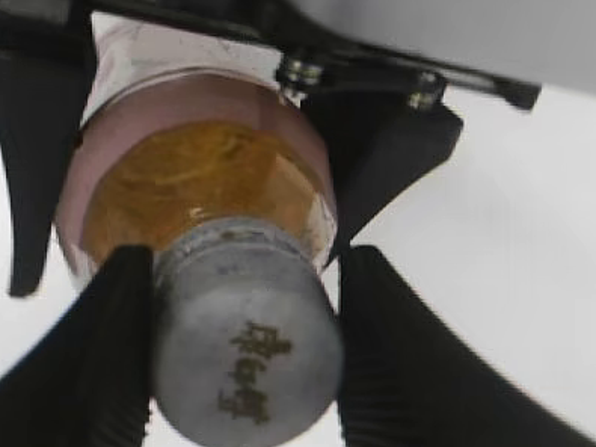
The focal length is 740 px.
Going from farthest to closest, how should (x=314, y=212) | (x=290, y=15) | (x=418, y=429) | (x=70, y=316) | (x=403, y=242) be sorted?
(x=403, y=242) > (x=314, y=212) > (x=290, y=15) > (x=70, y=316) > (x=418, y=429)

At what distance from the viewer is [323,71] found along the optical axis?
14.2cm

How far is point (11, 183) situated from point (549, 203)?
29.2 centimetres

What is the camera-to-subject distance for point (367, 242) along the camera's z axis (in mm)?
358

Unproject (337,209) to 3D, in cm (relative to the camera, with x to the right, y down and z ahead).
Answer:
(0.9, -0.4, 18.1)

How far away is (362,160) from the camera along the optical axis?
0.172 meters

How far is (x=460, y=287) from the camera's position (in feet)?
1.250

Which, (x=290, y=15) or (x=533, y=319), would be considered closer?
(x=290, y=15)

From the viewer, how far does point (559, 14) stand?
0.081m

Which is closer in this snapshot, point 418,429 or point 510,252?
point 418,429

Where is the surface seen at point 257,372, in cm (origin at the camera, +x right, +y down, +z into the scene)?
(-0.6, 2.1, 10.7)

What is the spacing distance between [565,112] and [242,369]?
29.5cm

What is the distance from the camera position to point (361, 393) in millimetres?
101

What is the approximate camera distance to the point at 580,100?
35.8cm

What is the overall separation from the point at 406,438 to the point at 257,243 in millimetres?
40

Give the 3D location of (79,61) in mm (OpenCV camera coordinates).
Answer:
(-41, -30, 134)

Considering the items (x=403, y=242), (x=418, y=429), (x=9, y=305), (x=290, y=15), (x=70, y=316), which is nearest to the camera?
(x=418, y=429)

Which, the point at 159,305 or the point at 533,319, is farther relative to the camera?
the point at 533,319

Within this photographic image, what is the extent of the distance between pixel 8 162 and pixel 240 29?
5.5cm

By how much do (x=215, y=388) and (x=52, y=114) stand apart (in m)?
0.064

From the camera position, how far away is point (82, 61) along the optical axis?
0.134 metres

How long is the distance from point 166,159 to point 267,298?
1.88 inches

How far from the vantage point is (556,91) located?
0.354 metres
